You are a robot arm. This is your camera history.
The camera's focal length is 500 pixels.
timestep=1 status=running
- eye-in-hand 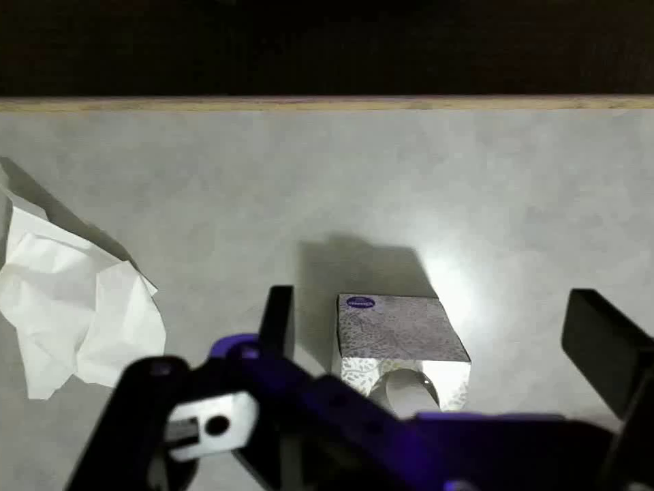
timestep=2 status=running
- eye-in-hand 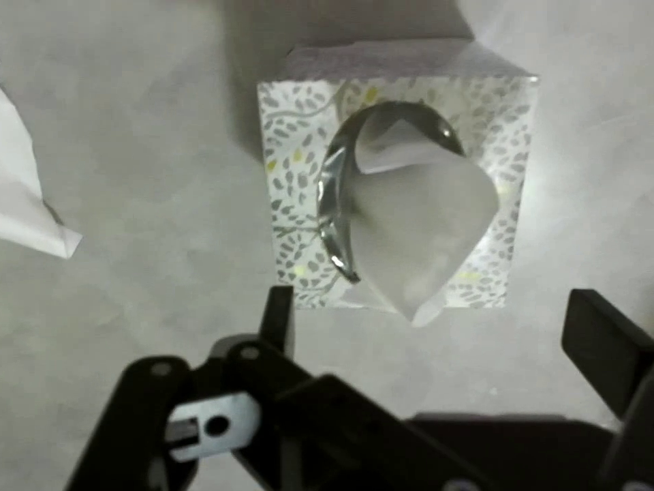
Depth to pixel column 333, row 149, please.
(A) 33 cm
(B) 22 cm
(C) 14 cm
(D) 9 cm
B
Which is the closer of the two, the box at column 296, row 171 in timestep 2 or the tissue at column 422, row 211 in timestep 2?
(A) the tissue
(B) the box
A
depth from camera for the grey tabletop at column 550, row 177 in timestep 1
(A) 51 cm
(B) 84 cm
A
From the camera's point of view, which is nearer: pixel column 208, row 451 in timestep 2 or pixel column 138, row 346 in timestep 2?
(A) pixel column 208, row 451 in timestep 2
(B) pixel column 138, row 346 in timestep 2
A
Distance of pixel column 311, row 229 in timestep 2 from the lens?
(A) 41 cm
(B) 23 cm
B
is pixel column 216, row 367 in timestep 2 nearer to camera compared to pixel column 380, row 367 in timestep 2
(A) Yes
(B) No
A
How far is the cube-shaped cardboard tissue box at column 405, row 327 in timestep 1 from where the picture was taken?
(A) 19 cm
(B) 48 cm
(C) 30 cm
B
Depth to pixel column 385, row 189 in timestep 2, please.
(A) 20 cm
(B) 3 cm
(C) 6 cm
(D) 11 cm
A
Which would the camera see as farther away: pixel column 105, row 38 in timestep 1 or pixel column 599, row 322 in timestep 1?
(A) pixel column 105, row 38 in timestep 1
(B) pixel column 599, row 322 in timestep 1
A
